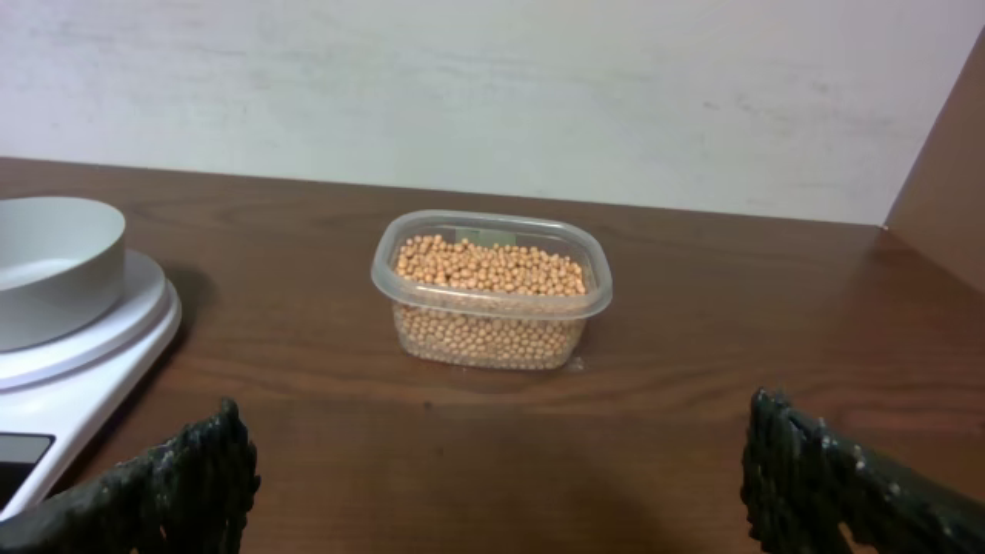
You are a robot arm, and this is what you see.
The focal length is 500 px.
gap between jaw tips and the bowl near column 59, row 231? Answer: 0.381 m
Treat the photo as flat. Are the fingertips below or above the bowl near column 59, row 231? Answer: below
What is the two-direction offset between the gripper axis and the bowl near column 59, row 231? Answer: left: 0.291 m, down: 0.041 m
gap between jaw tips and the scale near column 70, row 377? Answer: 0.307 m
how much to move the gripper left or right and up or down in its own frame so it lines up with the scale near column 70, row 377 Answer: left: 0.241 m, down: 0.101 m
